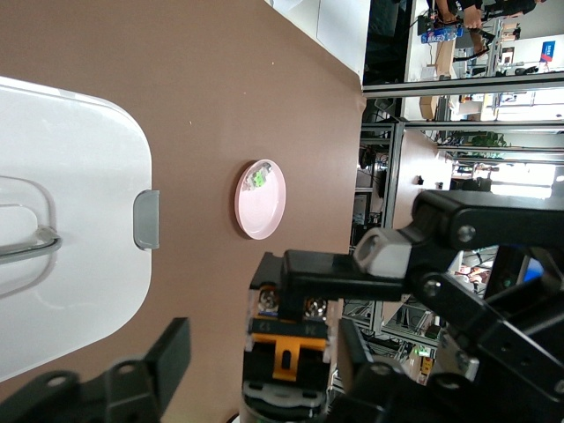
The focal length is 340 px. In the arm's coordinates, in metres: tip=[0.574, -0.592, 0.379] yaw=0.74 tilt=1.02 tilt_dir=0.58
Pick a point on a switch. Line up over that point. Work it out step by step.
Switch: pixel (286, 338)
Going straight down, the gripper lands at: (263, 344)
Gap right in the picture ≈ 0.007 m
Gap up in the picture ≈ 0.002 m
Picture right, in the arm's axes = (cos(yaw), sin(yaw)) = (cos(0.74), sin(0.74)) = (0.738, 0.674)
Picture up, in the arm's axes = (-sin(yaw), cos(yaw)) = (-0.674, 0.738)
Move = gap right × picture right + gap up × picture up = 0.007 × (0.738, 0.674) + 0.002 × (-0.674, 0.738) = (0.004, 0.006) m
Goal = tip + move = (0.574, -0.592) + (0.004, 0.006) = (0.578, -0.586) m
Distance to move = √(0.004² + 0.006²) = 0.007 m
Already lined up (within 0.02 m)? 0.007 < 0.02, so yes
